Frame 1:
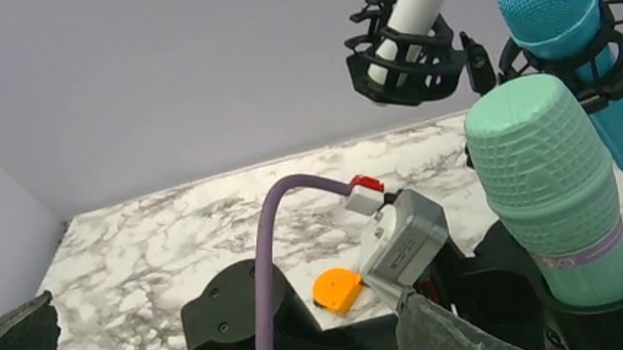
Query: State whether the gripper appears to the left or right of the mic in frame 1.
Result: Left
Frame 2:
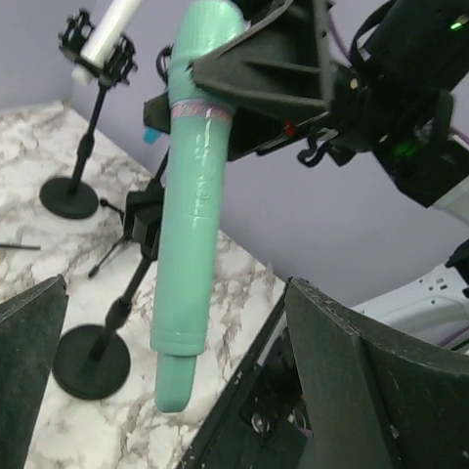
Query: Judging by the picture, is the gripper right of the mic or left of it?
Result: Right
